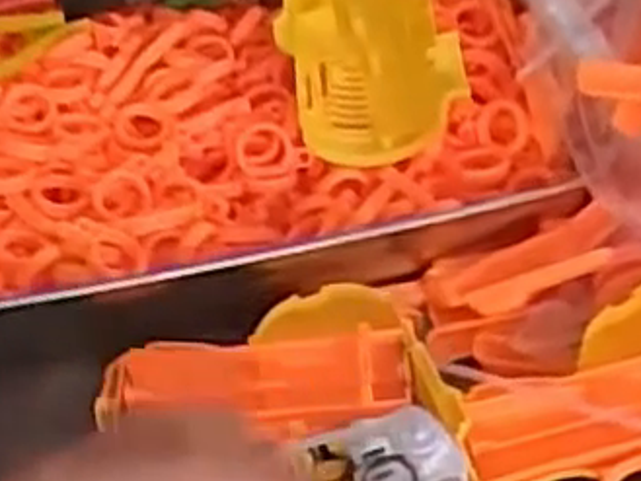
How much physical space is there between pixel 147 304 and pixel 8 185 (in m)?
0.086

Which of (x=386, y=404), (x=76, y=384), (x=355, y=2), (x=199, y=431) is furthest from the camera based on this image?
(x=355, y=2)

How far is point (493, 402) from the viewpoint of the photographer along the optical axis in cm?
47.3

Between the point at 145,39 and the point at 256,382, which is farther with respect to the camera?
the point at 145,39

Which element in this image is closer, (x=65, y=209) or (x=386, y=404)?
(x=386, y=404)

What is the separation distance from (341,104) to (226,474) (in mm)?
218

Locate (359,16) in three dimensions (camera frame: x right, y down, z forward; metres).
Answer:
(0.017, -0.098, 0.571)

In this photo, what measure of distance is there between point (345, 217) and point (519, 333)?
0.084 meters

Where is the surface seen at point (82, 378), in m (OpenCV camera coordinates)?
(-0.096, 0.056, 0.515)

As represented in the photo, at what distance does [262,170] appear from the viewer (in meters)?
0.543

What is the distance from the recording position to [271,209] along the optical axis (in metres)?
0.538

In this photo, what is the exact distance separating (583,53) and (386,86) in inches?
3.28

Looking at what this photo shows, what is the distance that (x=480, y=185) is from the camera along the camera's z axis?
0.534 metres

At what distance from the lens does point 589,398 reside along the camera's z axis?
1.544ft

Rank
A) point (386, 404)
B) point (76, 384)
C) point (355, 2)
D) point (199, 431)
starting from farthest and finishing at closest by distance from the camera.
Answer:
point (355, 2) > point (76, 384) > point (386, 404) > point (199, 431)

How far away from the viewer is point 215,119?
549mm

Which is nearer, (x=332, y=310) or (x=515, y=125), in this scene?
(x=332, y=310)

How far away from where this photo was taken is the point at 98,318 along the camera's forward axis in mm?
492

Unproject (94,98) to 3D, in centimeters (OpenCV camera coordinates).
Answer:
(-9.9, -6.2, 56.4)

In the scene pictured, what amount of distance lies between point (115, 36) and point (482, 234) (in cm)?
19.1

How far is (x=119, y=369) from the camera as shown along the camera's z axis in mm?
494

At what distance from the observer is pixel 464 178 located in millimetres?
536

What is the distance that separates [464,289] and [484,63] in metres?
0.122
